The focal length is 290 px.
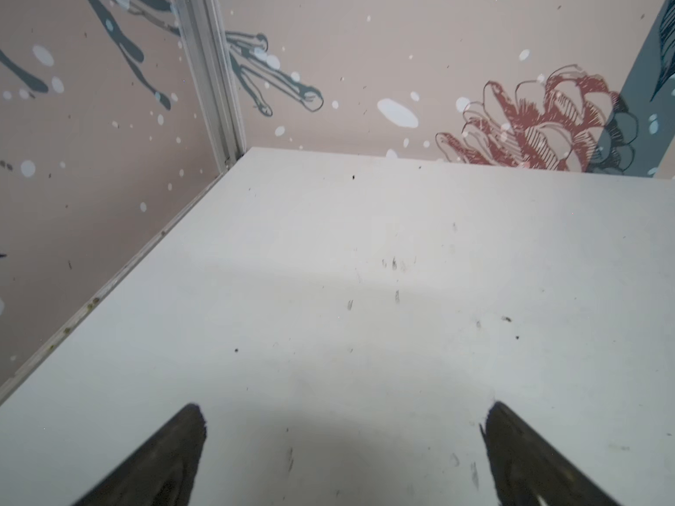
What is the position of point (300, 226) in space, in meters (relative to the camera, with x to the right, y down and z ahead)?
(-0.039, -0.026, 0.313)

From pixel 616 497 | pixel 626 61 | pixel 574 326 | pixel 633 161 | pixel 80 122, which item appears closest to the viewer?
pixel 616 497

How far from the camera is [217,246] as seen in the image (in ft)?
0.96

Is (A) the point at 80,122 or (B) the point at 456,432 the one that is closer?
(B) the point at 456,432

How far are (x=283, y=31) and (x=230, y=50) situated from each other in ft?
0.28

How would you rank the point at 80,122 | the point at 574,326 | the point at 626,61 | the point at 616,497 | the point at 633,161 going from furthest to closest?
1. the point at 633,161
2. the point at 626,61
3. the point at 80,122
4. the point at 574,326
5. the point at 616,497

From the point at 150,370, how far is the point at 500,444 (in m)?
0.21

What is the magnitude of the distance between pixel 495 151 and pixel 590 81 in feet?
0.42

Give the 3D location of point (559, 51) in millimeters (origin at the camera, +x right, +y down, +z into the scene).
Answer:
(275, -233, 355)

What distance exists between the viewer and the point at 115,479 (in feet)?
0.22

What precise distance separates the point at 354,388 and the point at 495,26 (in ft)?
1.38

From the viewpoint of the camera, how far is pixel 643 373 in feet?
0.63

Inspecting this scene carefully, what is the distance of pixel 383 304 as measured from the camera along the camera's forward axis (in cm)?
23.7

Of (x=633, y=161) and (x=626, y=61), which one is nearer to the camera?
(x=626, y=61)

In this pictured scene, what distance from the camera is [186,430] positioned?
88 mm

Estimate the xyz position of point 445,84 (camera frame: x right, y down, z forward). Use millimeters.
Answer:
(149, -216, 398)

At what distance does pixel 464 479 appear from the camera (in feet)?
0.51

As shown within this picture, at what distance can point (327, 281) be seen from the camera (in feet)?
0.84

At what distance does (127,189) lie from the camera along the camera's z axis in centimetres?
33.6

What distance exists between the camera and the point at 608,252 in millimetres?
276

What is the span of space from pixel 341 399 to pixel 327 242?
0.15 meters

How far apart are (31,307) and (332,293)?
262 mm

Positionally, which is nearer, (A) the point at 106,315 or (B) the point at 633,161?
(A) the point at 106,315
